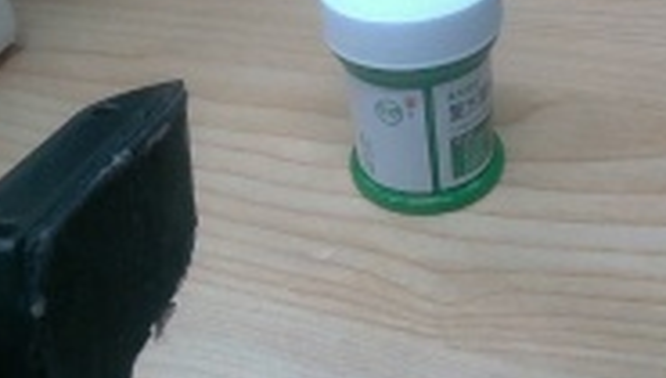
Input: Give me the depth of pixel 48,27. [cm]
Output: 29.2 cm
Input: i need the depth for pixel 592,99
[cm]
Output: 21.1 cm
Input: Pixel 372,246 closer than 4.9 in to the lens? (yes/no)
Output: no
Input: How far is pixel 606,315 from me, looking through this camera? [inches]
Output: 6.2 in
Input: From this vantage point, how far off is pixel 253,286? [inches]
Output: 7.1 in
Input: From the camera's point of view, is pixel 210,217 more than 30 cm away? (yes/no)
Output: no
